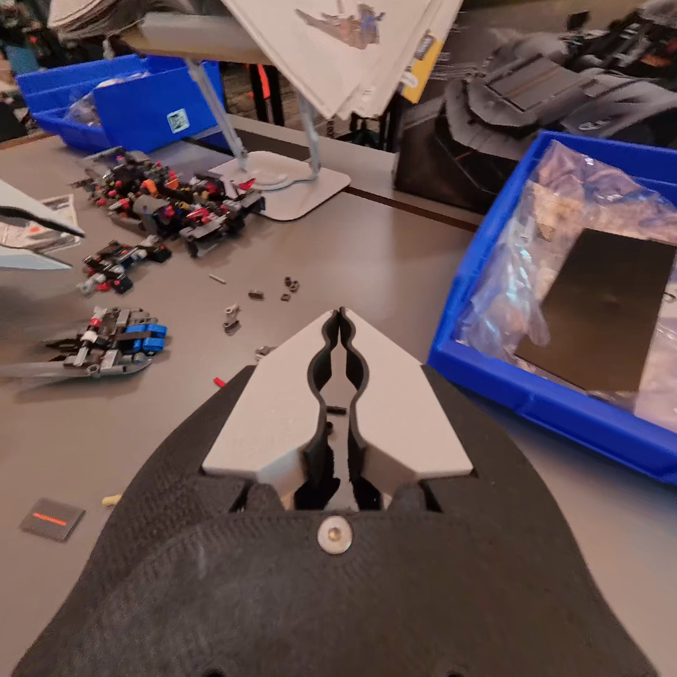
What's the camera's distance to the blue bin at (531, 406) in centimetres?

17.6 centimeters.

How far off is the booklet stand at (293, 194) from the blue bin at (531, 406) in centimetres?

40.9 centimeters.

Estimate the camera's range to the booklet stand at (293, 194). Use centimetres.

43.0 centimeters.

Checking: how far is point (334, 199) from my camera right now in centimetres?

42.8 centimeters.

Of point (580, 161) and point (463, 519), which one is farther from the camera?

Point (580, 161).

